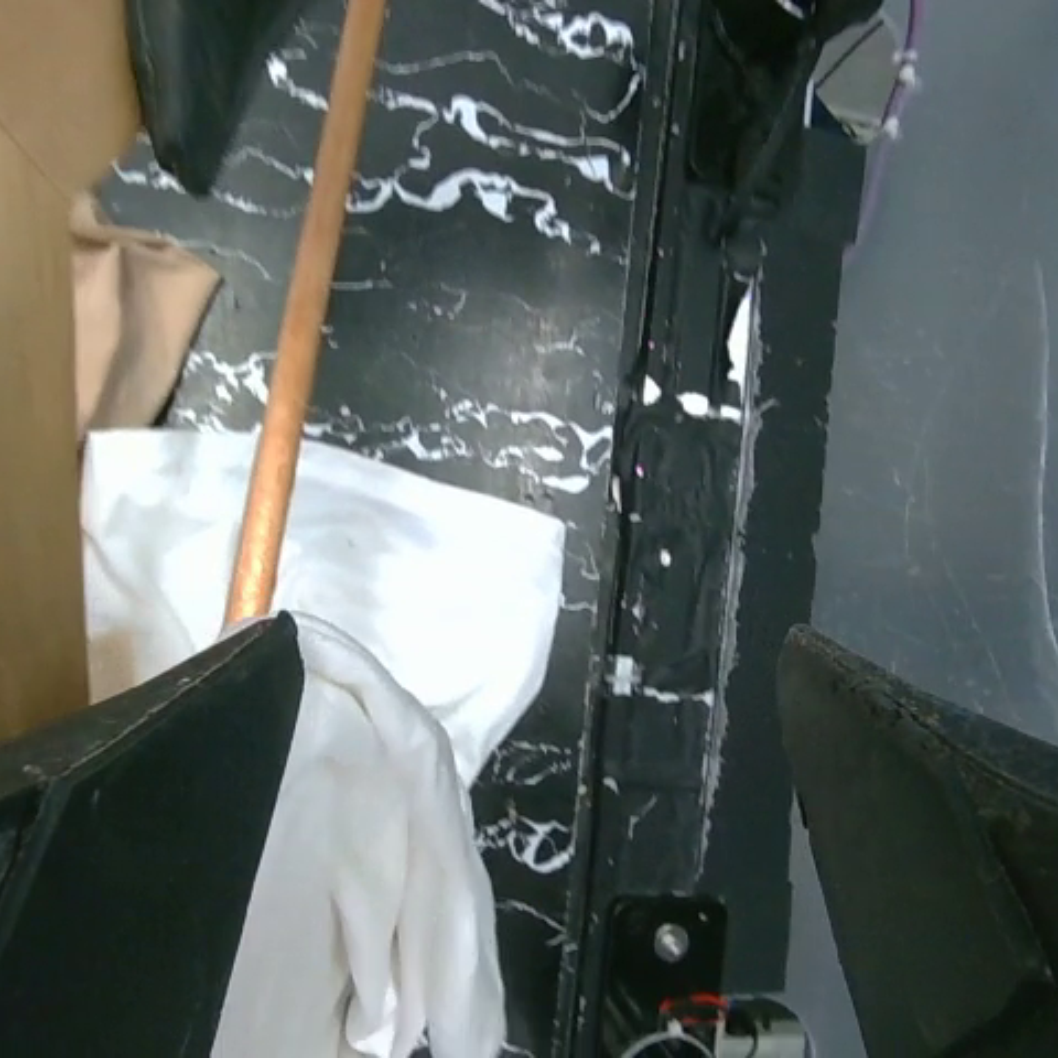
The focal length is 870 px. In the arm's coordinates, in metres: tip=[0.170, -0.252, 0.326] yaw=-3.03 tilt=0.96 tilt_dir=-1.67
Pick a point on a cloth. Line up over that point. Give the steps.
Cloth: at (419, 585)
Going straight down, the gripper lands at: (379, 605)
Error right in the image ≈ 0.019 m
Error up in the image ≈ 0.010 m
Image right, in the arm's axes = (cos(yaw), sin(yaw)) = (cos(-3.03), sin(-3.03)) = (-0.994, -0.111)
Image up, in the arm's axes = (-sin(yaw), cos(yaw)) = (0.111, -0.994)
Move = error right × image right + error up × image up = 0.019 × (-0.994, -0.111) + 0.010 × (0.111, -0.994) = (-0.018, -0.012) m
Target = tip + move = (0.170, -0.252) + (-0.018, -0.012) = (0.152, -0.264) m
Length of the move = √((-0.018)² + (-0.012)²) = 0.022 m
Lined up before moving (within 0.02 m)? 0.022 ≥ 0.02, so no
